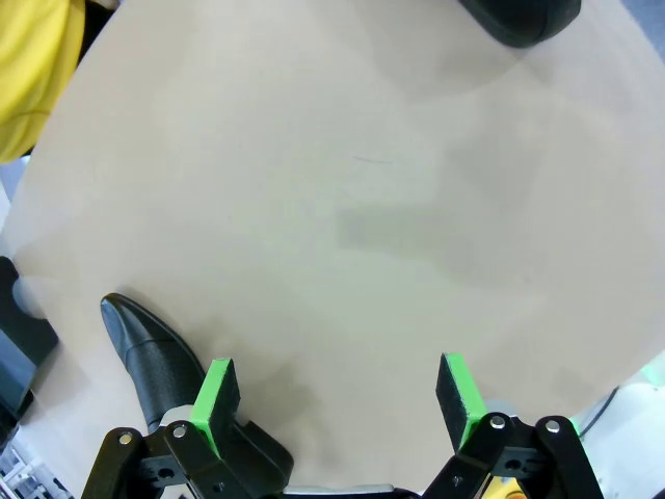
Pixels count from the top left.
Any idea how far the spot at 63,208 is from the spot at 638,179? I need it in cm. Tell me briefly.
Measured point to point, the spot at 63,208 and the spot at 638,179 are 57.2 cm apart.
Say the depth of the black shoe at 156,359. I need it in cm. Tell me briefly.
The camera is separated from the black shoe at 156,359 by 32.1 cm.
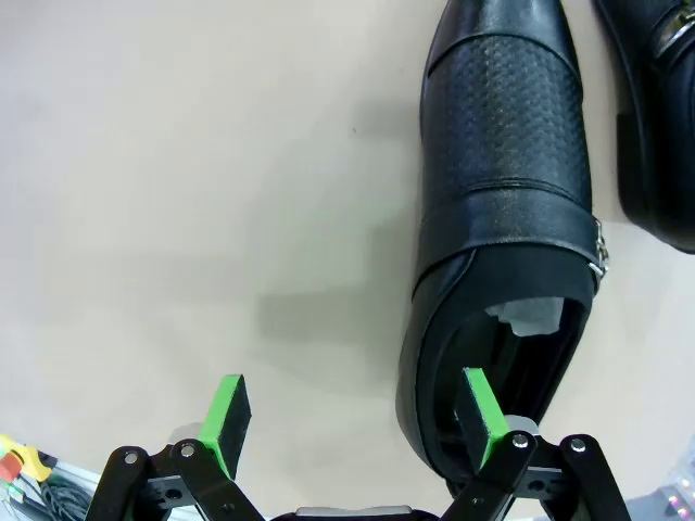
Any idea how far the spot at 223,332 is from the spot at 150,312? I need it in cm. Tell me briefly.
Measured point to point, the spot at 223,332 and the spot at 150,312 are 5.1 cm apart.
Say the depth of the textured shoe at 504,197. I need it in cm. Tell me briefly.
The camera is separated from the textured shoe at 504,197 by 13.1 cm.
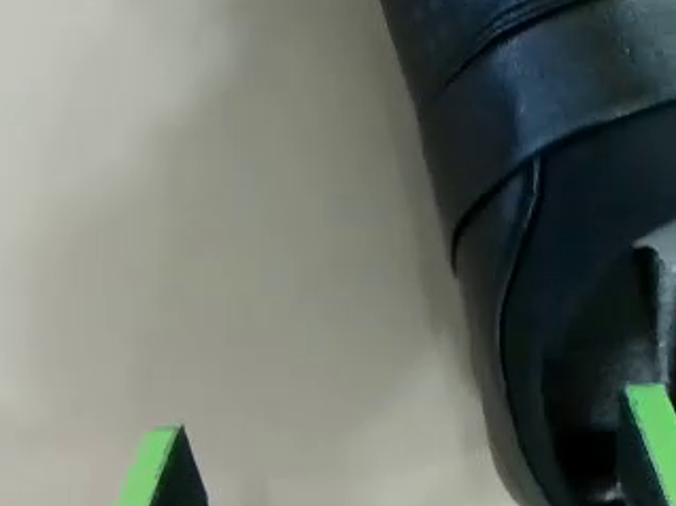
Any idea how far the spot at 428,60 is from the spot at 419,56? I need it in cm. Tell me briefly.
Measured point to point, the spot at 428,60 and the spot at 419,56 are 0.4 cm apart.
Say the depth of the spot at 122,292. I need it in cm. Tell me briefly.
The camera is separated from the spot at 122,292 by 21.0 cm.
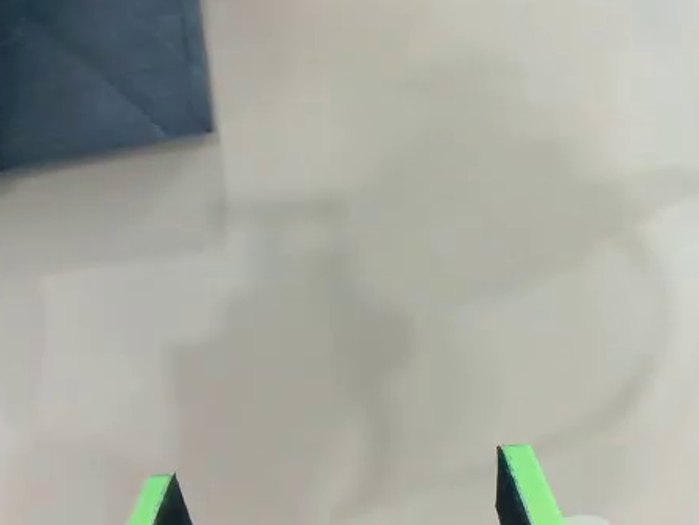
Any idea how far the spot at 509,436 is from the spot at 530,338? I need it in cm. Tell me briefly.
Measured point to point, the spot at 509,436 and the spot at 530,338 are 7.8 cm apart.
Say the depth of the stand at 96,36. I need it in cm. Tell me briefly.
The camera is separated from the stand at 96,36 by 29.1 cm.
